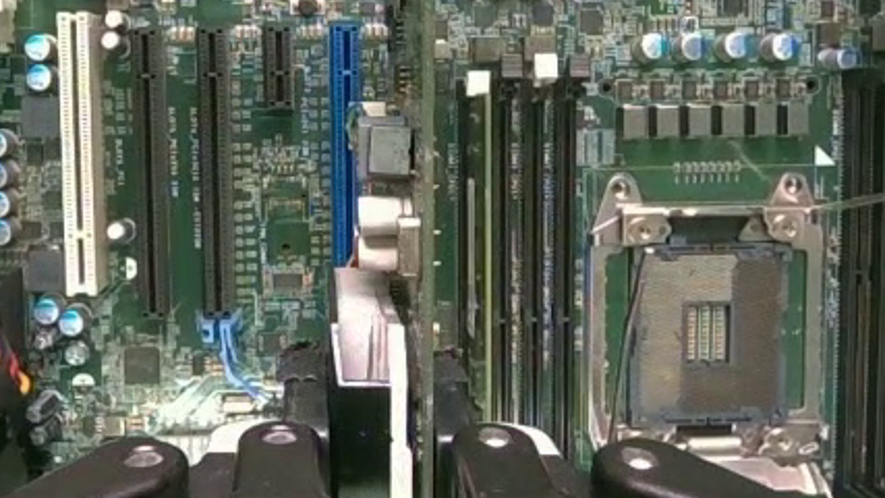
the bare CPU socket seen at 699,324 aperture needed ... 4.8 centimeters.
